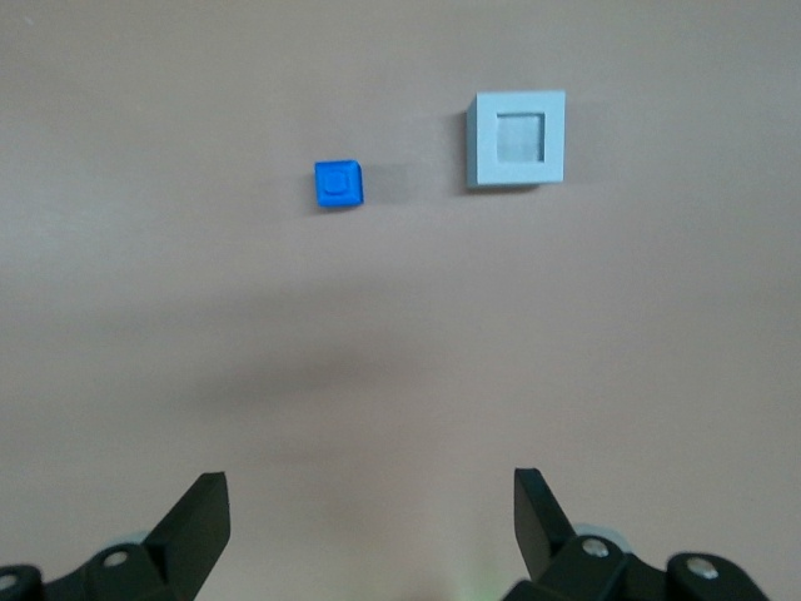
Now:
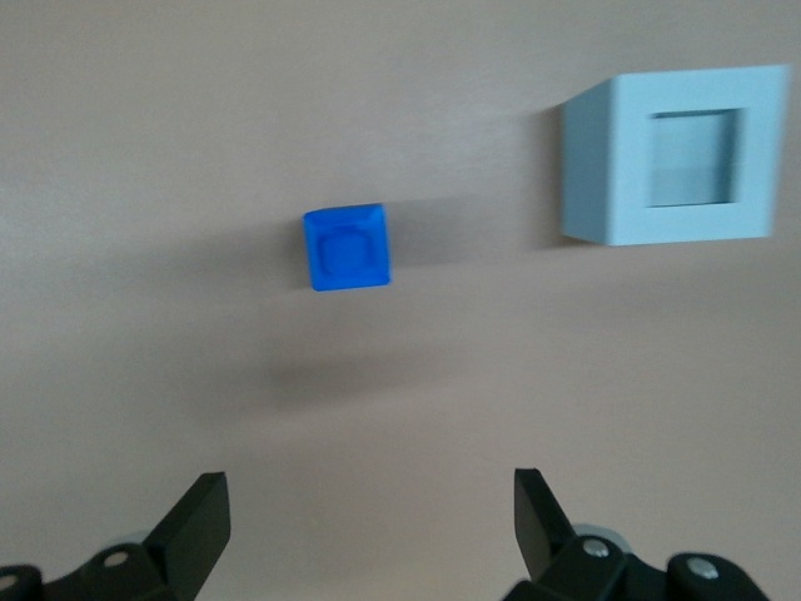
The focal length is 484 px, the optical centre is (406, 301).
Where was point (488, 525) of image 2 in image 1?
[424, 374]
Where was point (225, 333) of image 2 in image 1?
[266, 241]
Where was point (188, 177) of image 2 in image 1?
[250, 147]
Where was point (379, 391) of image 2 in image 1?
[357, 280]
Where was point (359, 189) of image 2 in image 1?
[348, 157]
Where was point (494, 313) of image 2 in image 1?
[427, 234]
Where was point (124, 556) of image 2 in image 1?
on the gripper
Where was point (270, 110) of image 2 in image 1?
[299, 111]
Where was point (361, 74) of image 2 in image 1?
[351, 92]
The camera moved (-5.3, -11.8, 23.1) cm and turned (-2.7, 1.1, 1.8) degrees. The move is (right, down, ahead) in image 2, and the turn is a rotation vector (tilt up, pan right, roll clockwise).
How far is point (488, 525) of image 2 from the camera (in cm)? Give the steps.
In image 1: (424, 374)
Lens distortion: small
Without the rotation = (424, 374) rotated by (2.7, -1.1, -1.8) degrees = (417, 350)
Parallax in y = 350 - 525 = -175 px
Pixels from centre = 350 - 301 = 49 px
Depth = (focal length * move down - pixels from centre * move ahead) / parallax = (484 * (-11.8) - 49 * 23.1) / (-175) = (-5711.2 - 1131.9) / (-175) = -6843.1 / (-175) = 39.1 cm
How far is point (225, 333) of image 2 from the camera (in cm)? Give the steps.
In image 1: (266, 241)
Lens distortion: small
Without the rotation = (266, 241) rotated by (2.7, -1.1, -1.8) degrees = (253, 222)
Parallax in y = 222 - 333 = -111 px
Pixels from centre = 222 - 301 = -79 px
Depth = (focal length * move down - pixels from centre * move ahead) / parallax = (484 * (-11.8) - (-79) * 23.1) / (-111) = (-5711.2 - (-1824.9)) / (-111) = -3886.3 / (-111) = 35.0 cm
